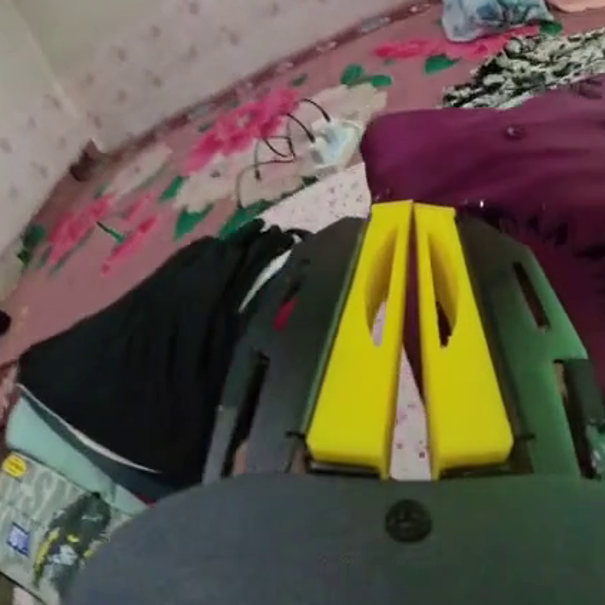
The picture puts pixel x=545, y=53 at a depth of 75 cm.
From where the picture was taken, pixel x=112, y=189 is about 199 cm away.
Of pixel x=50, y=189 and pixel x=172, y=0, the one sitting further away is pixel x=50, y=189.
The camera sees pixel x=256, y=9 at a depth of 188 cm.
